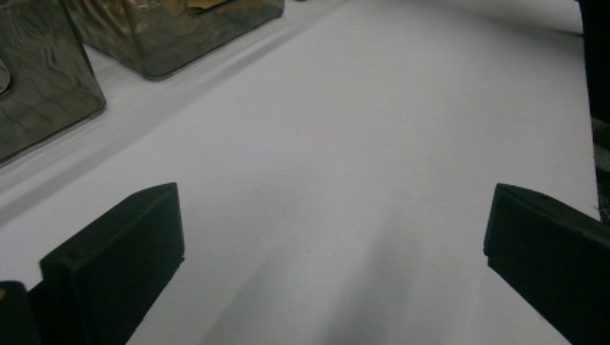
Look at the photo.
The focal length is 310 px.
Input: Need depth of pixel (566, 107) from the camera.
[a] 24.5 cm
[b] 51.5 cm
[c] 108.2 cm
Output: a
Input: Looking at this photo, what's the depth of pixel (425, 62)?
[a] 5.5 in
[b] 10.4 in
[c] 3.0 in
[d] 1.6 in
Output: b
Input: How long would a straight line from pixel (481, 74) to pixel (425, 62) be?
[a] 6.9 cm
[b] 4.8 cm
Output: b
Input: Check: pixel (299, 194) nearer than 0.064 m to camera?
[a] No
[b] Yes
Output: a
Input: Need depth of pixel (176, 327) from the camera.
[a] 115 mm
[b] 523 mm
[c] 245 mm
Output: a
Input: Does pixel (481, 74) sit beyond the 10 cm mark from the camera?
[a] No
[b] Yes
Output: b
